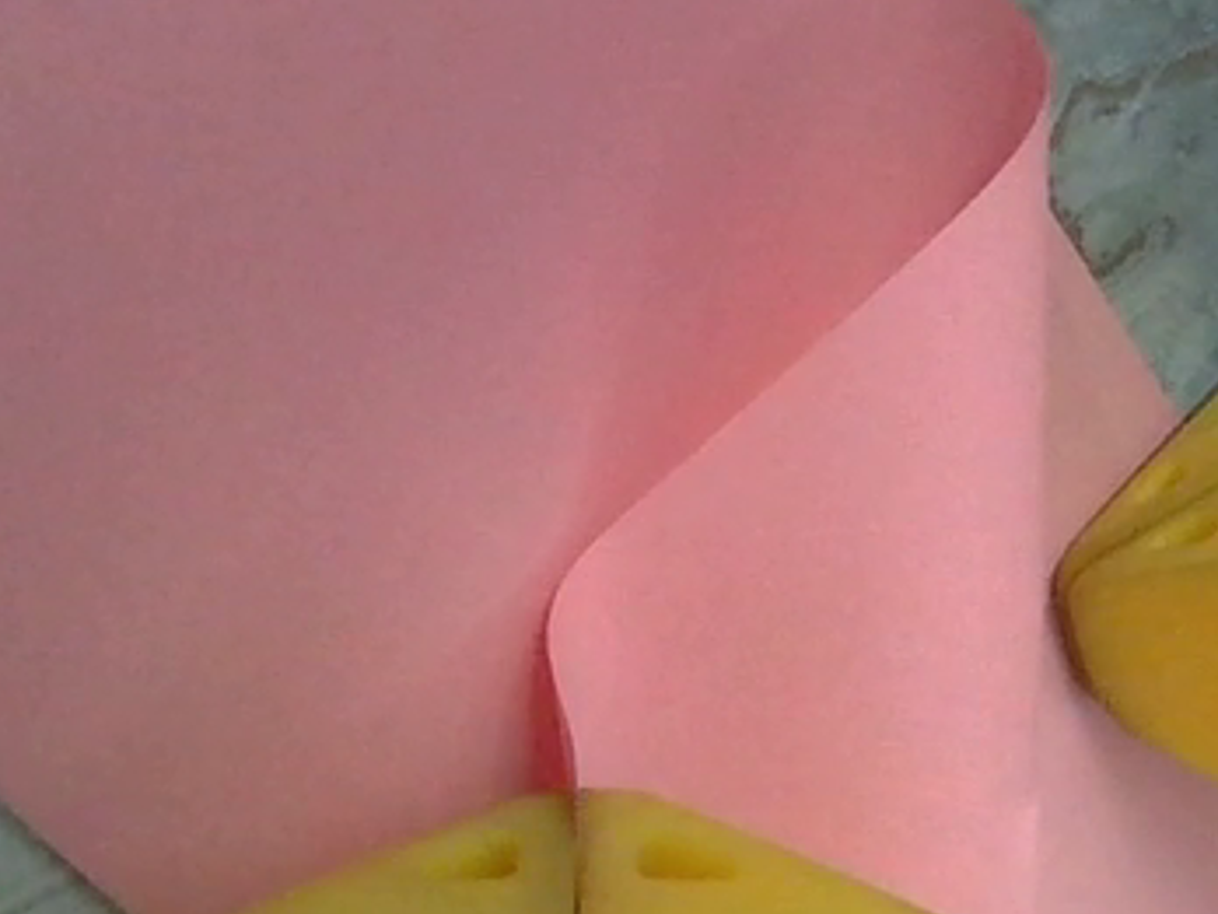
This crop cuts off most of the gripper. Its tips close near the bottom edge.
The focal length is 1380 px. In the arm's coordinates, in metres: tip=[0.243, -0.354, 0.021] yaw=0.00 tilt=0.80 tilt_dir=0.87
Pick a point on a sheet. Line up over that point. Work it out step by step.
Sheet: at (113, 110)
Where the gripper would land: (531, 859)
Gap right in the image ≈ -0.032 m
Gap up in the image ≈ 0.049 m
Image right, in the arm's axes = (cos(yaw), sin(yaw)) = (cos(0.00), sin(0.00)) = (1.000, 0.000)
Image up, in the arm's axes = (-sin(yaw), cos(yaw)) = (0.000, 1.000)
Move = gap right · image right + gap up · image up = -0.032 · (1.000, 0.000) + 0.049 · (0.000, 1.000) = (-0.032, 0.049) m
New position = tip + move = (0.243, -0.354) + (-0.032, 0.049) = (0.211, -0.305) m
Distance to move = √((-0.032)² + 0.049²) = 0.059 m
Lined up to begin with (within 0.02 m)? 0.059 ≥ 0.02, so no
